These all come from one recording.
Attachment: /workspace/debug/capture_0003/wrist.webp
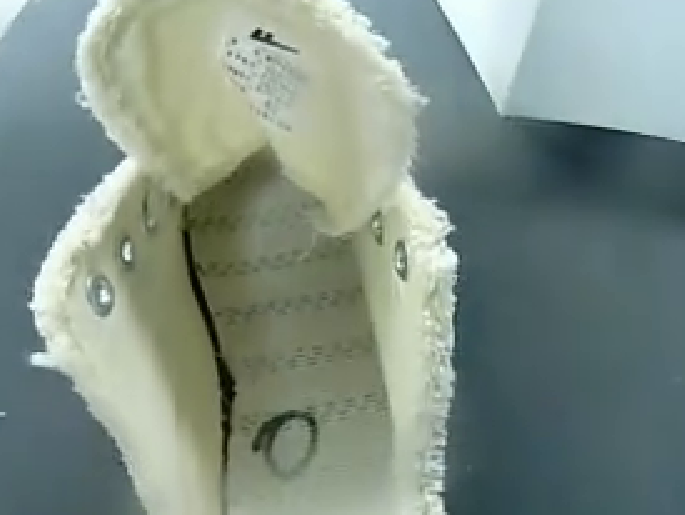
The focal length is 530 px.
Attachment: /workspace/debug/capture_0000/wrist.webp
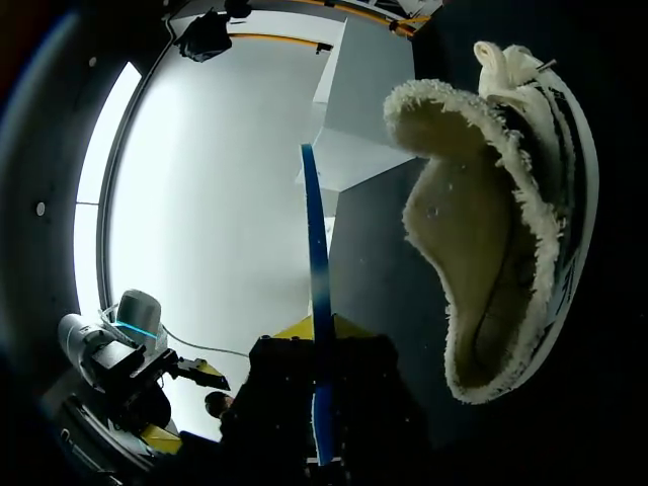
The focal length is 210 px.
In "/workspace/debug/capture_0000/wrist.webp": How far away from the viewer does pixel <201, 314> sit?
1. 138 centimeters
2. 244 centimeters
1

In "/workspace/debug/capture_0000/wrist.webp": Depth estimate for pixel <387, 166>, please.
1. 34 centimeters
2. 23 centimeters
1

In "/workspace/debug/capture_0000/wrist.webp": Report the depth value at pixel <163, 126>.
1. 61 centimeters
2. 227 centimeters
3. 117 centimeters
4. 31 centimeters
3

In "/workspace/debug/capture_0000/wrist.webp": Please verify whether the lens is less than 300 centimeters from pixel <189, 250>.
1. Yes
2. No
1

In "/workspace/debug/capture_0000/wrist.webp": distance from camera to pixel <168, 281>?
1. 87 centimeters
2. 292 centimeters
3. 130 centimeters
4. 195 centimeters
3

